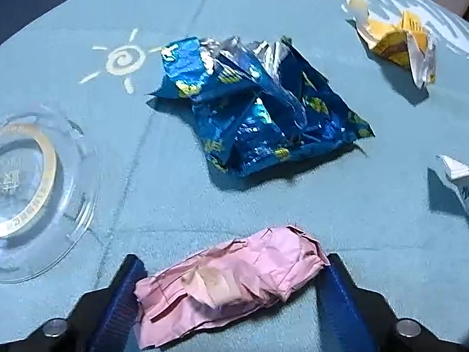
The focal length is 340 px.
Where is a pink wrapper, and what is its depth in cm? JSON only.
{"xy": [237, 278], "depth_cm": 10.6}
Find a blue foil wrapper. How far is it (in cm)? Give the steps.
Location: (265, 107)
Edges: (204, 151), (304, 58)
Span in pixels = sqrt((304 - 204)^2 + (151 - 58)^2) = 137 px
Real span: about 5.6 cm
Depth = focal length * real span / span in pixels = 340 * 5.6 / 137 = 13.9 cm
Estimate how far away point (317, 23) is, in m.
0.199
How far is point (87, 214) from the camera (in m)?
0.132
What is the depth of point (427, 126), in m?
0.167
